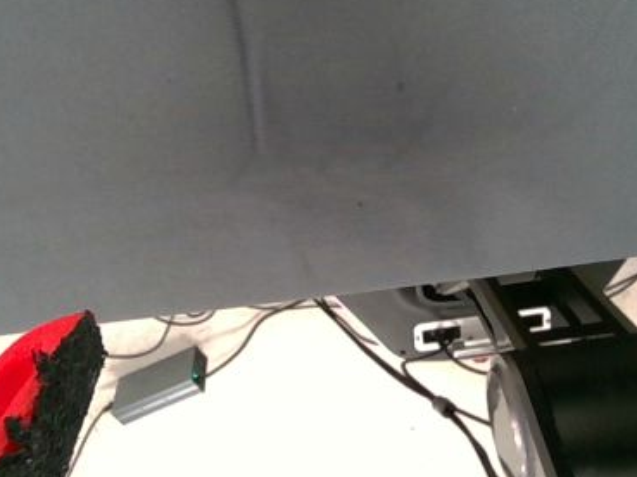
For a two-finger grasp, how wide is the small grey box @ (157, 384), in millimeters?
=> Approx. 100 millimeters.
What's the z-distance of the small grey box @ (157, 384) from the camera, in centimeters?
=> Approx. 142.0 centimeters.
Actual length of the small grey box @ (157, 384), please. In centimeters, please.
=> Approx. 22.5 centimeters.
